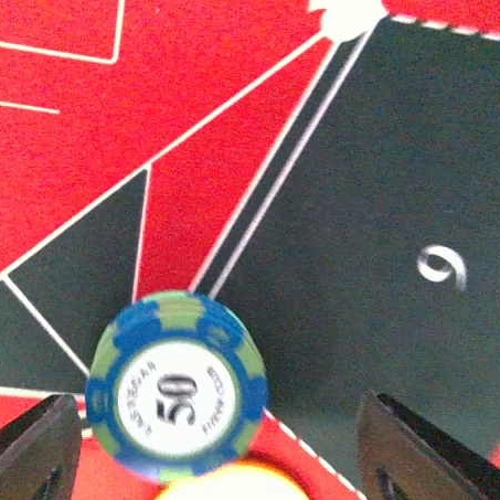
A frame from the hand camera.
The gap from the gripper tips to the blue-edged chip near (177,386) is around 12 millimetres.
